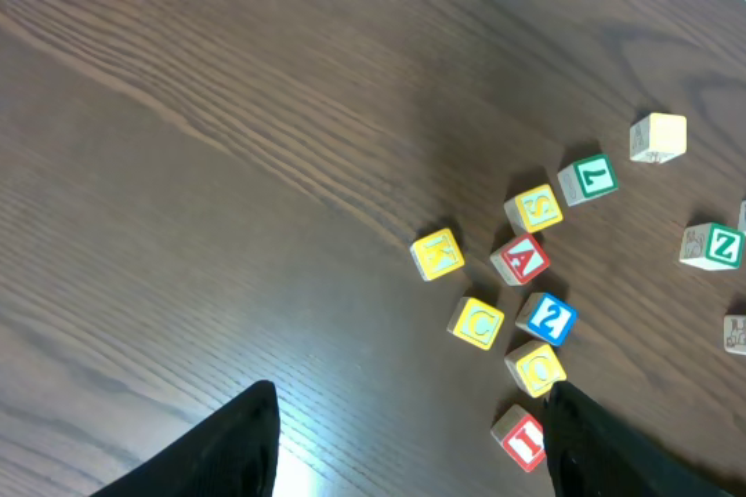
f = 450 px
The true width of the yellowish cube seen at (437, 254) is 3.2 centimeters.
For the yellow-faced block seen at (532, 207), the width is 3.6 centimeters.
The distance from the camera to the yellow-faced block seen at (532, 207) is 33.8 centimeters.
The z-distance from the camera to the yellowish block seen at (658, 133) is 35.2 centimeters.
